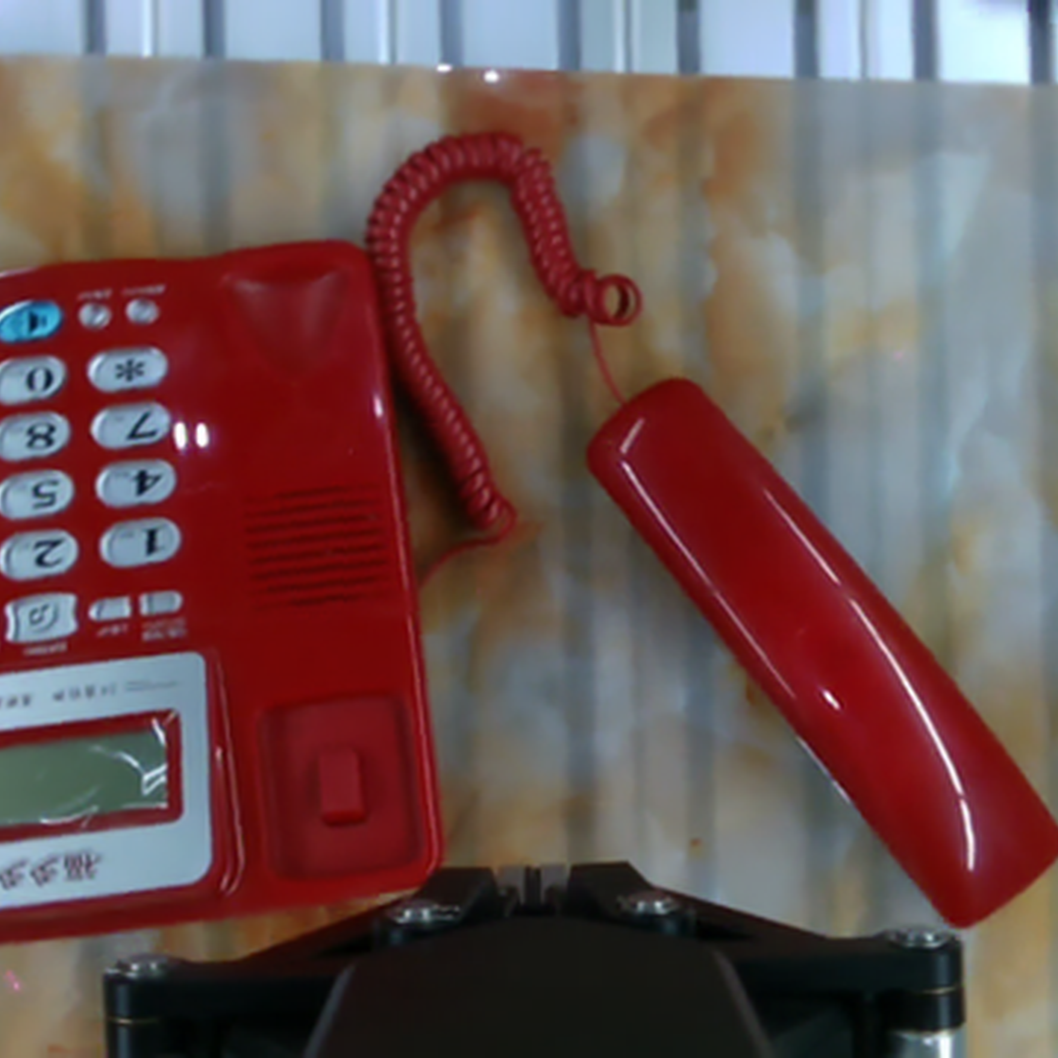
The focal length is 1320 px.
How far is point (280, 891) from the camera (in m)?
0.39
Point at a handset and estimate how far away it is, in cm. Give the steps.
Pixel: (894, 733)
Endpoints: (630, 401), (1021, 890)
Size in the image = sqrt((1021 - 630)**2 + (890 - 401)**2) = 626 px
Real size ~ 19.8 cm
Distance from the camera = focal length * real size / size in the image = 1320 * 19.8 / 626 = 41.8 cm
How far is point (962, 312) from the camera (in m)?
0.45
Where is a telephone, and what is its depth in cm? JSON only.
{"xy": [157, 739], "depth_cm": 38.8}
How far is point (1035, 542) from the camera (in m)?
0.45
